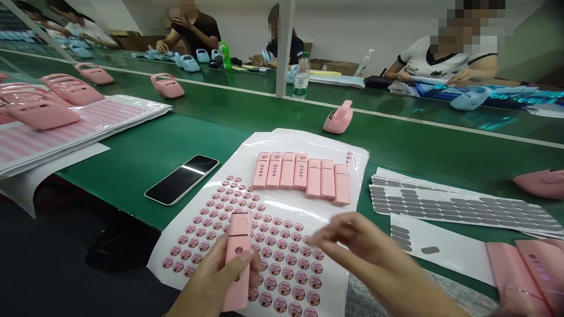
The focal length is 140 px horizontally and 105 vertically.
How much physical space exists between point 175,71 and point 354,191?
1.890m

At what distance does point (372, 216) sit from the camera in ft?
0.922

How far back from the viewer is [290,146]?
0.371m

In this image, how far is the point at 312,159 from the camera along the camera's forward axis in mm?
335

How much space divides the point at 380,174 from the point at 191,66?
4.601 ft

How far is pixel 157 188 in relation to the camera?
12.03 inches

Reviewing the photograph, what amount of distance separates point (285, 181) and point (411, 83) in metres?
1.340

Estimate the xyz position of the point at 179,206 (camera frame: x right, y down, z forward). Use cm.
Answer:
(-20.2, 12.6, 28.2)

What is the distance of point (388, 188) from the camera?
1.041ft

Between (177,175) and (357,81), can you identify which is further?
(357,81)

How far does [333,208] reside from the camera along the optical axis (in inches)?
10.79

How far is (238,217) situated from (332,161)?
0.856ft

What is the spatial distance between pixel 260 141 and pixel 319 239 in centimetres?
31.9

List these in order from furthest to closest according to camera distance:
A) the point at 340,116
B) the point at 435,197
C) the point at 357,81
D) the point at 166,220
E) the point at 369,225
the point at 357,81
the point at 340,116
the point at 435,197
the point at 166,220
the point at 369,225

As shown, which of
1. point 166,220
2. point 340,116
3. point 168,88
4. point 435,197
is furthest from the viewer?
point 168,88

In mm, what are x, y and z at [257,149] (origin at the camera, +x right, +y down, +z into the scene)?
(-51, -40, 362)

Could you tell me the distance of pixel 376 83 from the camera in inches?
33.92

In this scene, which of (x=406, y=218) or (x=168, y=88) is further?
(x=168, y=88)

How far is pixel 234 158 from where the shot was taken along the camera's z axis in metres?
0.358

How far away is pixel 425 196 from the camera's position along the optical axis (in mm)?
306

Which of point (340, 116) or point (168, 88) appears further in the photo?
point (168, 88)

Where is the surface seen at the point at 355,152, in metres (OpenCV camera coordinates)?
(0.226, -0.033, 0.394)

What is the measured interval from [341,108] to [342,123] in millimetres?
60
